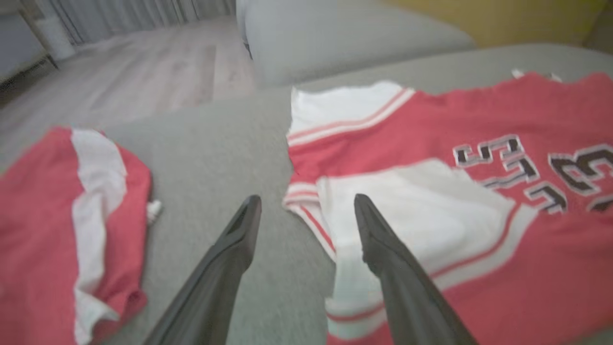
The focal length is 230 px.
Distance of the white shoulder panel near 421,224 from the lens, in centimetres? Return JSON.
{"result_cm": 14.5}

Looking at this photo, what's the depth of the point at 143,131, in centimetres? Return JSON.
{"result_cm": 30.3}

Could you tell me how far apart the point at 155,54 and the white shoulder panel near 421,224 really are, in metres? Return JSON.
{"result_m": 2.490}

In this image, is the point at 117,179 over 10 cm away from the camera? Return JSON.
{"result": true}

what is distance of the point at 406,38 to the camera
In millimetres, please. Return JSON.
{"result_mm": 565}

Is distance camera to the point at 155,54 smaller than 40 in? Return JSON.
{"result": false}

